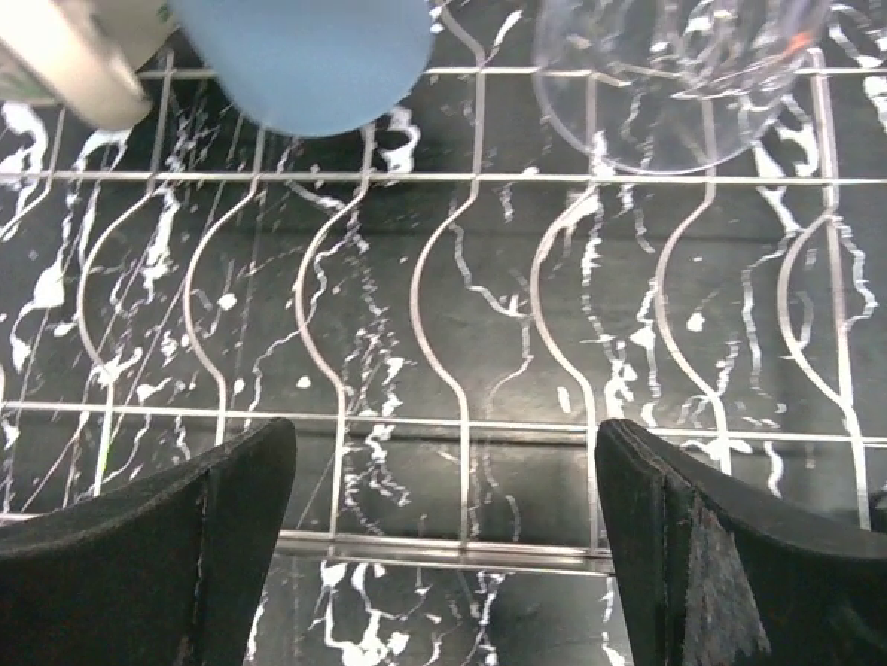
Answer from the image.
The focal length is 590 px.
Question: Suppose a straight sweep across the picture passes the blue cup and then the mug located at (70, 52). Does it end on the right or left side?
Answer: left

Question: Sweeping your eyes across the image from right to left, which do you reach first, the mug or the blue cup?
Answer: the blue cup

